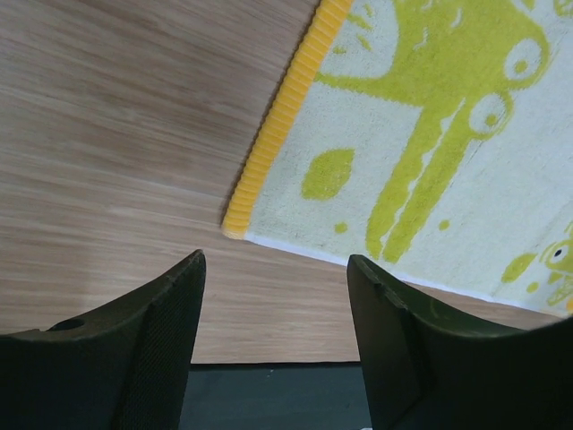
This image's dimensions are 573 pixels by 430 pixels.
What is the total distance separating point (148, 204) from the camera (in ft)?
0.612

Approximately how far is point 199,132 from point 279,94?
45 millimetres

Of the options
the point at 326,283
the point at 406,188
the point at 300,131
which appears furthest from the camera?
the point at 326,283

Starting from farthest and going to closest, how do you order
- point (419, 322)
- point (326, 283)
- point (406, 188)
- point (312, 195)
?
point (326, 283), point (406, 188), point (312, 195), point (419, 322)

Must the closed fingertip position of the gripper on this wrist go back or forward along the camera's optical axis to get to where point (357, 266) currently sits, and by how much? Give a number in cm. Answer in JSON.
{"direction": "back", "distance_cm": 2.1}

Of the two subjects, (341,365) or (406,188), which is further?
(341,365)

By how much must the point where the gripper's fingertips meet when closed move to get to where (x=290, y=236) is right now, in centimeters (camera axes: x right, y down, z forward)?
(0.5, -0.6, 8.1)

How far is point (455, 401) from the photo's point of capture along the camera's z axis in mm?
63

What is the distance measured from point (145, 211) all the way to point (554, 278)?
433mm

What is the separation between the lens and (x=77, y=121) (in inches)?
6.11

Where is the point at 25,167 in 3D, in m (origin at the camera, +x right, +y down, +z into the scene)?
(-0.119, -0.023, 0.157)

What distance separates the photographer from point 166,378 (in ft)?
0.316

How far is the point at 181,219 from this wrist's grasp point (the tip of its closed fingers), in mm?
76

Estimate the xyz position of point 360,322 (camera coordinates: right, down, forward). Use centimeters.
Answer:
(2.6, 3.7, 12.5)

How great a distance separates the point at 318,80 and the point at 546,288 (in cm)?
38.4

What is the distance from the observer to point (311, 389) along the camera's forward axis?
33.1 centimetres

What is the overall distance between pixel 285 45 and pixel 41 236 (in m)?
0.154

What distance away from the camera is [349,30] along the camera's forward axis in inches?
6.84

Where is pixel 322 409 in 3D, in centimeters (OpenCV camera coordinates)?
(3.7, 19.9, 36.0)

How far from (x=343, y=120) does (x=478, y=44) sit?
0.091 meters

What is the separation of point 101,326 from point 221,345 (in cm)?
20.5

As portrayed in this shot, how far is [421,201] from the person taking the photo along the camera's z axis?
0.834ft

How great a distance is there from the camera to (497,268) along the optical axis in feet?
1.110

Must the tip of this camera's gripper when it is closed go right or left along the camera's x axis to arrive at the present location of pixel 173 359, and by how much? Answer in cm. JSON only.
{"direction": "left", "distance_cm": 3.0}

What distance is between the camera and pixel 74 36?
140 mm

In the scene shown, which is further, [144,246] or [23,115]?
[144,246]

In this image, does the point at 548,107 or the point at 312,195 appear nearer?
the point at 312,195
